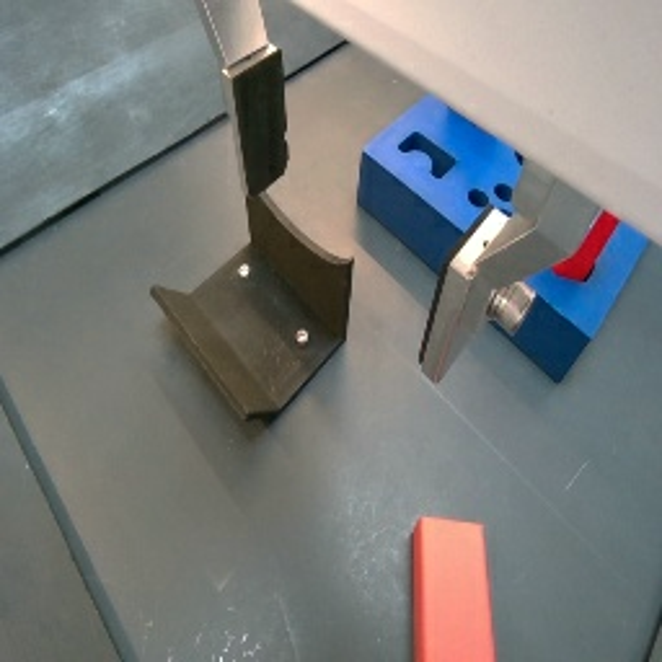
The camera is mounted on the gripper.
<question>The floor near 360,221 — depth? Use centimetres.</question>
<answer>41.1 cm</answer>
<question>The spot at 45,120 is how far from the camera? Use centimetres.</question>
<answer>39.0 cm</answer>
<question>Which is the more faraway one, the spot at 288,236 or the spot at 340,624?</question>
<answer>the spot at 288,236</answer>
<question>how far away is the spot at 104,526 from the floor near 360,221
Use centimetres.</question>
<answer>29.7 cm</answer>
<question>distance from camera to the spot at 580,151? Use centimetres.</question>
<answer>6.2 cm</answer>
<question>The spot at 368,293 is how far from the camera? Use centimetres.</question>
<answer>37.0 cm</answer>
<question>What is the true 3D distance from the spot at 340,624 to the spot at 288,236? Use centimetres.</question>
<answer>21.2 cm</answer>
